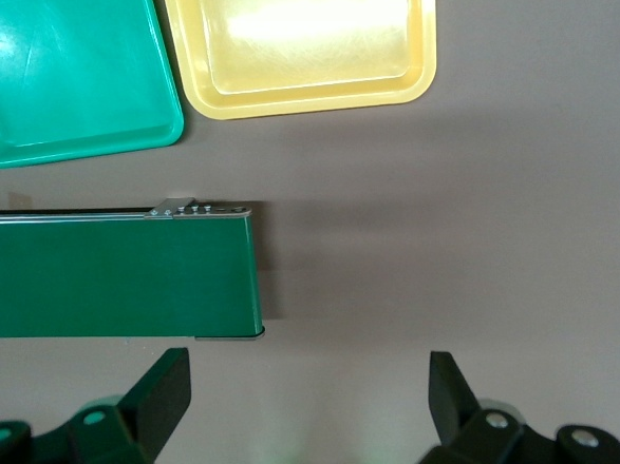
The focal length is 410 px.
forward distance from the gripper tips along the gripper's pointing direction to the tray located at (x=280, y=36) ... 11.8 inches
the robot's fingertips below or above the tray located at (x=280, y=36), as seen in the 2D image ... Below
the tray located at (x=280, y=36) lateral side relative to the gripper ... Left
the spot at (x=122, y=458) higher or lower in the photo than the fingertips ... Lower
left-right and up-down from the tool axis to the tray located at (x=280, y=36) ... Left: 2.0 inches and up: 8.5 inches
